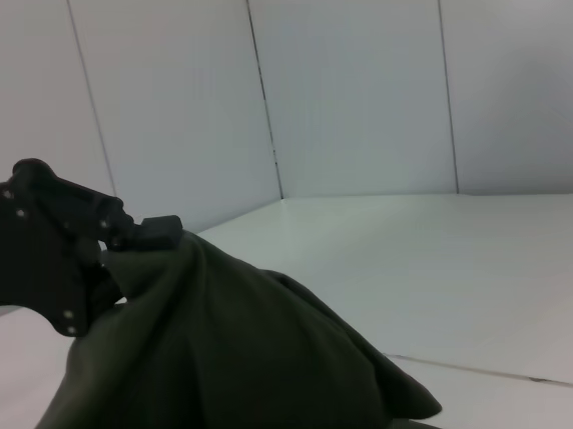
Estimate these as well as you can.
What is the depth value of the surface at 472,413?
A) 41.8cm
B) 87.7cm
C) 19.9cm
A

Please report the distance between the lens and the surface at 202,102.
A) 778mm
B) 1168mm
B

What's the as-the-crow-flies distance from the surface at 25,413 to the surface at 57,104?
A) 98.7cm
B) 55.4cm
B

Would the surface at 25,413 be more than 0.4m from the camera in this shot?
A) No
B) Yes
B

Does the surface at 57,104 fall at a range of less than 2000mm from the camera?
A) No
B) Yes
B

